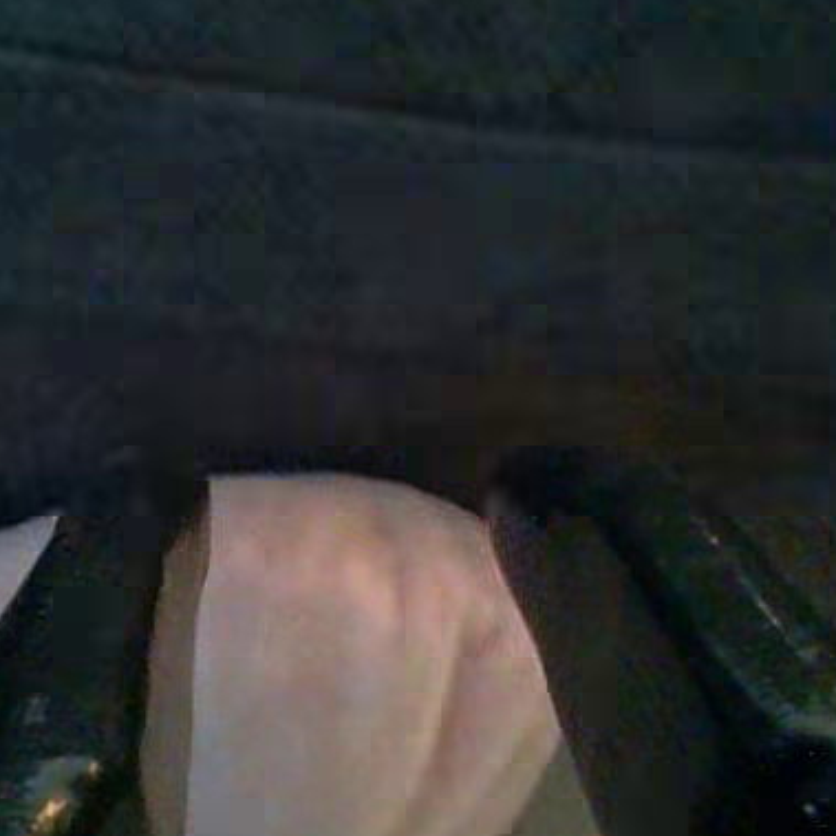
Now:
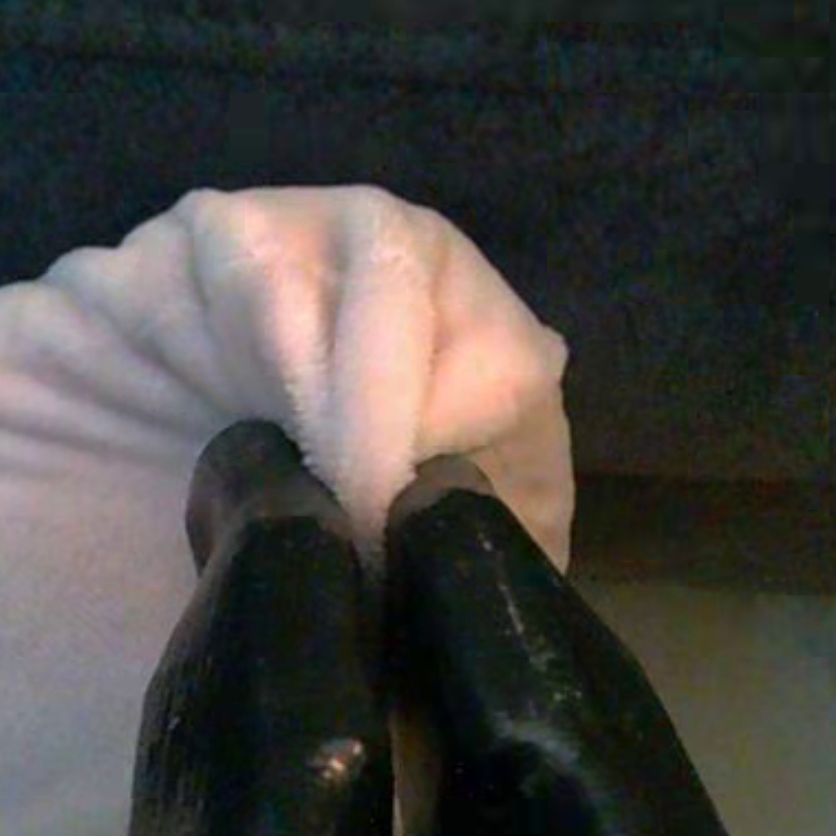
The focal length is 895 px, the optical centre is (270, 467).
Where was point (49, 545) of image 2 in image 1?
hidden
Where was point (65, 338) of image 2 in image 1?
hidden
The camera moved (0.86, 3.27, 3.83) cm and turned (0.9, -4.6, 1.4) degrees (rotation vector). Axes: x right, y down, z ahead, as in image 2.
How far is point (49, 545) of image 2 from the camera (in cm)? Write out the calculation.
Match in image 1: hidden, so can't triangulate
Estimated depth ≈ 11.2 cm
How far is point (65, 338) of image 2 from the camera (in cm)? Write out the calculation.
Match in image 1: hidden, so can't triangulate
Estimated depth ≈ 11.2 cm
